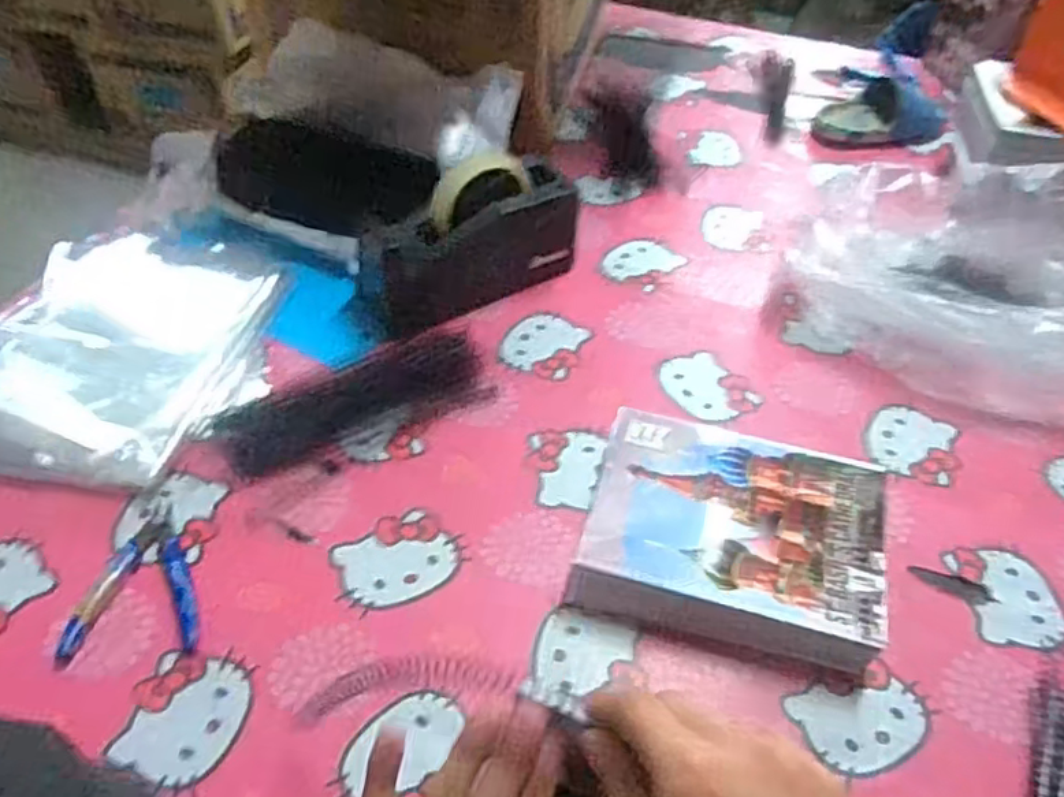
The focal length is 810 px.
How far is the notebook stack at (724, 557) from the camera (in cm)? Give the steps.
Edges: (588, 511), (887, 584)
Actual span parallel to the image plane ≈ 21.7 cm
Apparent span = √((887 − 588)² + (584 − 511)²) = 308 px
Depth = focal length × actual span ÷ apparent span = 810 × 21.7 ÷ 308 = 57.1 cm
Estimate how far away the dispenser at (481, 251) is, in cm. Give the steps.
Edges: (356, 291), (579, 199)
Actual span parallel to the image plane ≈ 21.4 cm
Apparent span = √((579 − 356)² + (291 − 199)²) = 241 px
Depth = focal length × actual span ÷ apparent span = 810 × 21.4 ÷ 241 = 71.9 cm
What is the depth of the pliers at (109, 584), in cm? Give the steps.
Edges: (162, 498), (58, 666)
Actual span parallel to the image plane ≈ 13.3 cm
Apparent span = √((162 − 58)² + (666 − 498)²) = 198 px
Depth = focal length × actual span ÷ apparent span = 810 × 13.3 ÷ 198 = 54.4 cm
